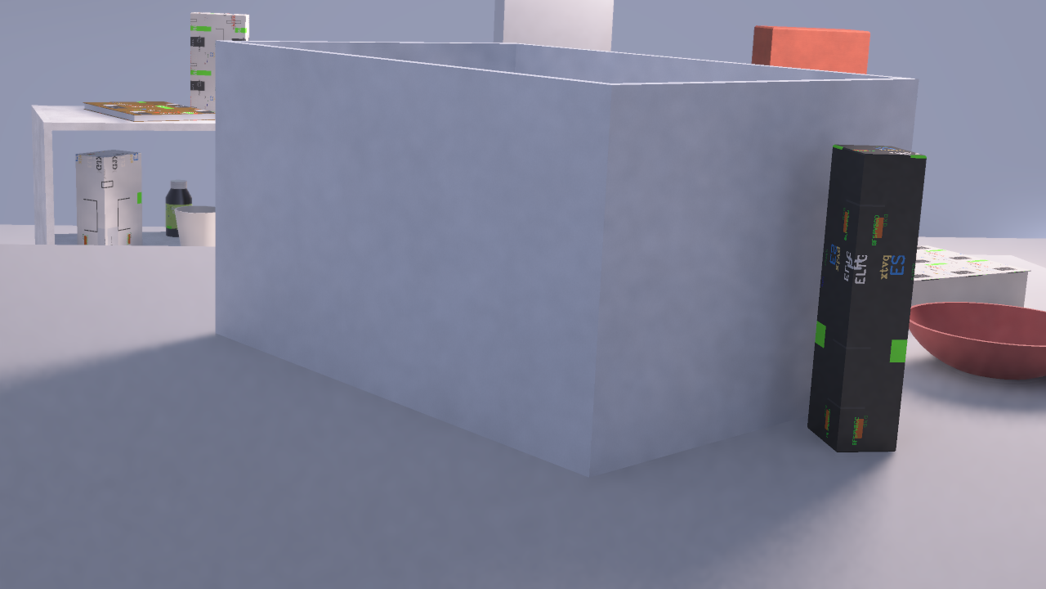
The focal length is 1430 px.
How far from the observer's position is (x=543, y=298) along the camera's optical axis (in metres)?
0.820

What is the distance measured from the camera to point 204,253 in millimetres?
1398

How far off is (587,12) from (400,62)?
3.347 m

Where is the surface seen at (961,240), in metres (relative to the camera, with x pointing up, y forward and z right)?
(0.223, 5.967, 1.828)

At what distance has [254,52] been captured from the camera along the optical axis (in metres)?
1.010

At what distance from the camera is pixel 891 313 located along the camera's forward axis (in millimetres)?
859

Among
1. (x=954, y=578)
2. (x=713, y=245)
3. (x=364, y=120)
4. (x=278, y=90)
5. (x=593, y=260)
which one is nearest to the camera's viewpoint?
(x=954, y=578)

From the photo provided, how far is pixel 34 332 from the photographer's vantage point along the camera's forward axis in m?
1.069

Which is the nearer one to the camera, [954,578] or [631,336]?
[954,578]

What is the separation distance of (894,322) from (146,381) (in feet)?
1.595

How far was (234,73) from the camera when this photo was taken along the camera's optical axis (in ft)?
3.384

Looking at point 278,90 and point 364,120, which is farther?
point 278,90

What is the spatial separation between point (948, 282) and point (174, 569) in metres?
0.817

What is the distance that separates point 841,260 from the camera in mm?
867

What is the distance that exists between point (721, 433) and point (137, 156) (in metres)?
1.762

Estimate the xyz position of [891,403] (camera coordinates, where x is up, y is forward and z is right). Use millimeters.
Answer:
(-66, 872, 224)

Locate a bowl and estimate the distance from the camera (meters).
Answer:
(985, 329), 1.147 meters

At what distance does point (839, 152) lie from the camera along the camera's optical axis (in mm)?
871
